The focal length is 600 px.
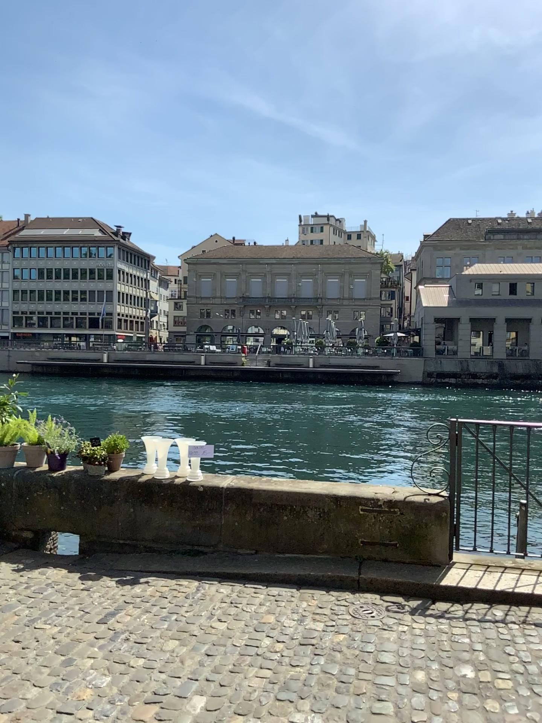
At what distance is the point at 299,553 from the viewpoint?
451cm

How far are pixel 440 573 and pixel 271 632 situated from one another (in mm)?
1500

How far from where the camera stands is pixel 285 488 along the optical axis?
4605mm

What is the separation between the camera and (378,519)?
4426 millimetres

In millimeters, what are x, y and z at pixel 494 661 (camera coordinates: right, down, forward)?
(1113, 1511, 3016)

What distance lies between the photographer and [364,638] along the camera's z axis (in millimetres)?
3258

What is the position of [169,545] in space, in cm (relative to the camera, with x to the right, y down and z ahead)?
(-81, 146, 472)

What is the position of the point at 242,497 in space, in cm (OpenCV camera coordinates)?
(-23, 106, 465)

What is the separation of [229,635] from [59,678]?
90 centimetres

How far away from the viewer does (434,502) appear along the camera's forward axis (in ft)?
14.4

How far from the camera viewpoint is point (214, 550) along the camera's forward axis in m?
4.65

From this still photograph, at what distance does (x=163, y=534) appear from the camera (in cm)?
474

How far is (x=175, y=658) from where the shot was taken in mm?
3037

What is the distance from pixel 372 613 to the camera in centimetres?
359
